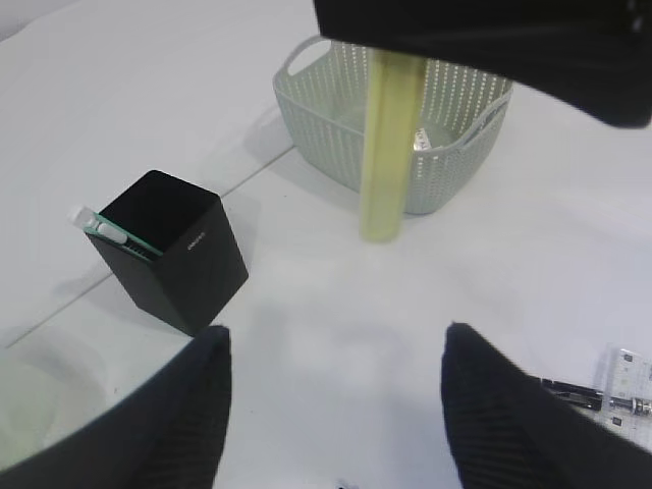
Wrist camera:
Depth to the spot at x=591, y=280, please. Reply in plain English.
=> From the viewpoint of this photo, the spot at x=591, y=280 is 41.3 centimetres away.
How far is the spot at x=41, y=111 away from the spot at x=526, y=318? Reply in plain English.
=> The distance of the spot at x=41, y=111 from the spot at x=526, y=318 is about 64.0 centimetres.
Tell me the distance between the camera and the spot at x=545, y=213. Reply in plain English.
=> From where the picture was taken, the spot at x=545, y=213 is about 46.5 centimetres away.
